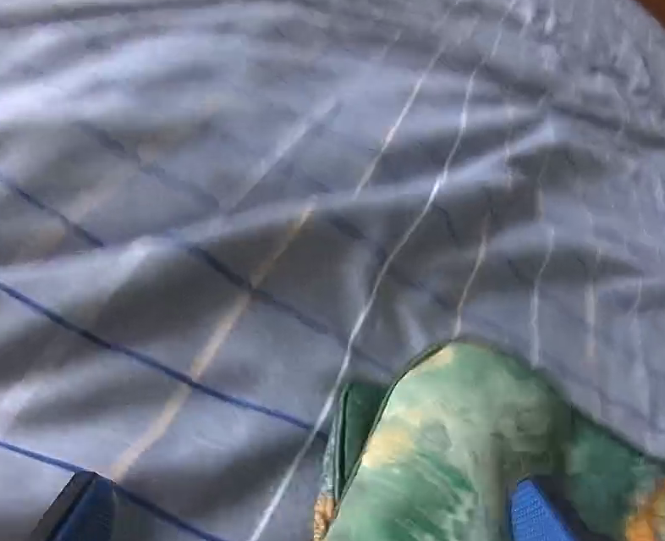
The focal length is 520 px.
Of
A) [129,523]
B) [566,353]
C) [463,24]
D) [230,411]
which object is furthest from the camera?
[463,24]

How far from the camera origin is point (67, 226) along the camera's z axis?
18.3 centimetres

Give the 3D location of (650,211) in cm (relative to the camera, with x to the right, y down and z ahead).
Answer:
(35.1, -7.5, 49.9)

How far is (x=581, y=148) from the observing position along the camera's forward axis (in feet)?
1.703

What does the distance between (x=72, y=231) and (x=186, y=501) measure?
0.365ft

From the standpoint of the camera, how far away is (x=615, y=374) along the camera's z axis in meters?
0.276

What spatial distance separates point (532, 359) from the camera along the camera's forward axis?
252mm

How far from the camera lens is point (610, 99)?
824mm

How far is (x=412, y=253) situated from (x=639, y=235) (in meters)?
0.308

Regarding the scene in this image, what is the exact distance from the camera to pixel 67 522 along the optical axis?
80 millimetres

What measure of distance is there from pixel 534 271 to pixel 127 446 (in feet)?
0.822

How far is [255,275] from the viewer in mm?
204

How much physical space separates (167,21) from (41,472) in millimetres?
335

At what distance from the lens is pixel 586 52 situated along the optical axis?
0.988 metres

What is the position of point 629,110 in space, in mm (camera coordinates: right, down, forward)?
(553, -313, 832)

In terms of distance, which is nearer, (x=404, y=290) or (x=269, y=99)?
(x=404, y=290)

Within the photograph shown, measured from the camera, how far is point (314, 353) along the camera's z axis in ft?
0.632

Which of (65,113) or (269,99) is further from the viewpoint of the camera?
(269,99)

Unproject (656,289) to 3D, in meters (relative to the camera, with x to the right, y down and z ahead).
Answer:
(0.271, 0.008, 0.374)

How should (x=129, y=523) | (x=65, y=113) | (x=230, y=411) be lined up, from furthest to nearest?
(x=65, y=113) > (x=230, y=411) > (x=129, y=523)

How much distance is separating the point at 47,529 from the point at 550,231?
34.1 cm

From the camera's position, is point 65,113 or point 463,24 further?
point 463,24

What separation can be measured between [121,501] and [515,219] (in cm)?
28.8
